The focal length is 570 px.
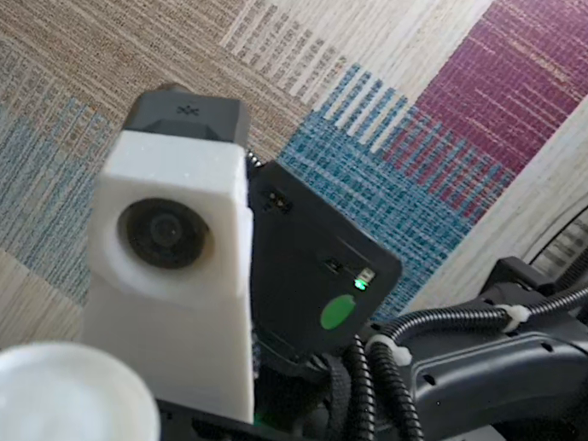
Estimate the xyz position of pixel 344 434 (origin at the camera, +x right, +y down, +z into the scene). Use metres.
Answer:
(0.015, 0.080, 0.273)

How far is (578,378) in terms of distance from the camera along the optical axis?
1.430 ft

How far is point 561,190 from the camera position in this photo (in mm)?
761

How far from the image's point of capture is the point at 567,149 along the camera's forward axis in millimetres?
748

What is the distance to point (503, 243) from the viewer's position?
0.77 m

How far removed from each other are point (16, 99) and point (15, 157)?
0.215 ft

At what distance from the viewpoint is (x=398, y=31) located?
26.33 inches

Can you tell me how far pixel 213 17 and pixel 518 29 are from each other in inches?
11.74

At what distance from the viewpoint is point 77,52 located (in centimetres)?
59.6

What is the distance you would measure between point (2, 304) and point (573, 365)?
0.55 meters

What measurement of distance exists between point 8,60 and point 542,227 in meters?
0.60

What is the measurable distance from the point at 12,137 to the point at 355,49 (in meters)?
0.39

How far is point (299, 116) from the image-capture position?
2.208ft

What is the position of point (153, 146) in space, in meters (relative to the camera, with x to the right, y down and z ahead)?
(-0.032, -0.016, 0.133)

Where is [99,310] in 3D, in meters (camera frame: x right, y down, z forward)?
(-0.050, 0.023, 0.149)

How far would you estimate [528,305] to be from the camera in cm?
45.4

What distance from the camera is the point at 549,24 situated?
702 millimetres

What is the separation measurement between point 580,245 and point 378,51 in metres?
0.29
